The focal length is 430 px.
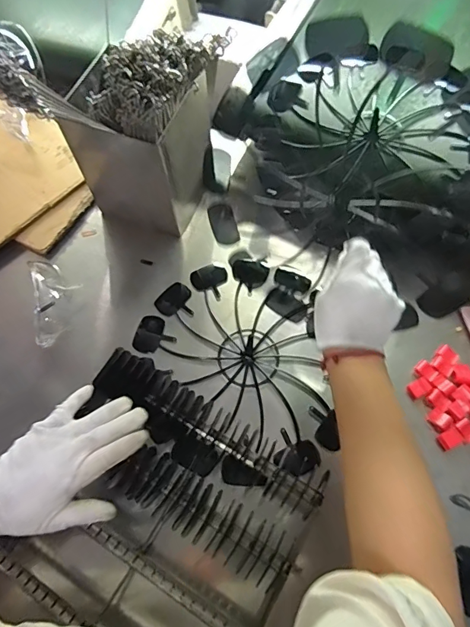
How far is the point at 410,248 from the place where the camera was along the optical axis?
1.935 feet

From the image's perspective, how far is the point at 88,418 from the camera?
0.46m

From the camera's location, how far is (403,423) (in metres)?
0.39

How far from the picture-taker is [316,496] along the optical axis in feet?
1.58

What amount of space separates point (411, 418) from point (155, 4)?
2.723ft

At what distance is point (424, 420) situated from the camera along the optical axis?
1.880 feet

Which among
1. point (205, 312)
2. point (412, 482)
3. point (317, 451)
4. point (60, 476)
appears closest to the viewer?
point (412, 482)

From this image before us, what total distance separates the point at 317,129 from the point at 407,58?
16.7cm

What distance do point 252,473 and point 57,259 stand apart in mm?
460

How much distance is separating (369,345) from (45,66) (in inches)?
31.25

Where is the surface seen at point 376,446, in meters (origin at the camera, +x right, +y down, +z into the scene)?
(0.127, 0.119, 0.388)

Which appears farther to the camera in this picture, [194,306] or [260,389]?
[194,306]

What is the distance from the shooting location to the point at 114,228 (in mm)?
747

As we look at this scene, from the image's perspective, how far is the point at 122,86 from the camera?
0.44m

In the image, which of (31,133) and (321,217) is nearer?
(321,217)

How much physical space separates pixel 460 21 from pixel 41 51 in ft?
2.34

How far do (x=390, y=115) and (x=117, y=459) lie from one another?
580 millimetres

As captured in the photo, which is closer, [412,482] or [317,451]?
[412,482]

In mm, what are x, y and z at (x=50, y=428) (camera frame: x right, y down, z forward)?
(-191, 119, 447)

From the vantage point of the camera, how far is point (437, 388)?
0.58 metres

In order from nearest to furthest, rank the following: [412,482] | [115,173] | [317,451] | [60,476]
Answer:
[412,482]
[60,476]
[317,451]
[115,173]

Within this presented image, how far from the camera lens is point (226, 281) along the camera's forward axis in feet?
2.24

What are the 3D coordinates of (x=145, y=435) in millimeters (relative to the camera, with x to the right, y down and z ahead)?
(-94, 128, 454)
